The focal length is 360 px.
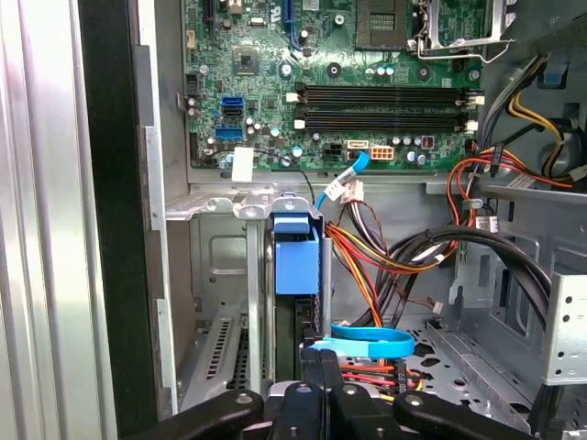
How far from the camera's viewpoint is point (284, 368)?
19.2 cm

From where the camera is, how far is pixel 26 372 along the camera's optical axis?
1.146 ft

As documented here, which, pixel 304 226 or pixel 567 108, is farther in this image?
pixel 567 108

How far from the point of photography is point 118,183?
15.1 cm

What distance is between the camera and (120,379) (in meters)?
0.166

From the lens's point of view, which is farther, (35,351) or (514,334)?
(35,351)

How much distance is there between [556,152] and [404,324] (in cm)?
19.6

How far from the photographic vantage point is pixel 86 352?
0.351 m

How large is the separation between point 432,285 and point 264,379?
221mm

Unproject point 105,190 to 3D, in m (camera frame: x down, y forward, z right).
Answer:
(-0.015, 0.151, -0.079)

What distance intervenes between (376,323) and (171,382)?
169 millimetres

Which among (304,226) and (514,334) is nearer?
(304,226)

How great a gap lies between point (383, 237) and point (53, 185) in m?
0.302

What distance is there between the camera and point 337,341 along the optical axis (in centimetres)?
18.3

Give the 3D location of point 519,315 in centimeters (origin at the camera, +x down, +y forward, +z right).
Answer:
(8.4, 33.0, 20.8)

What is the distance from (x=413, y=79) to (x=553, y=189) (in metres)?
0.154

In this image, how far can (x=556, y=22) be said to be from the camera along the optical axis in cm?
23.7

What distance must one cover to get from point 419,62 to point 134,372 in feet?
0.995

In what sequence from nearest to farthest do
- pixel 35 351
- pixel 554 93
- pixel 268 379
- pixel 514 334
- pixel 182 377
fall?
1. pixel 268 379
2. pixel 182 377
3. pixel 514 334
4. pixel 554 93
5. pixel 35 351

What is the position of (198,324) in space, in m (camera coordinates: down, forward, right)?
(0.091, 0.327, -0.086)

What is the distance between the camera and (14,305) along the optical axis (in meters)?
0.337

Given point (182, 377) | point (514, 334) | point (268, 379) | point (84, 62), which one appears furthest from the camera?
point (514, 334)

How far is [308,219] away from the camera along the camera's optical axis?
0.180 m
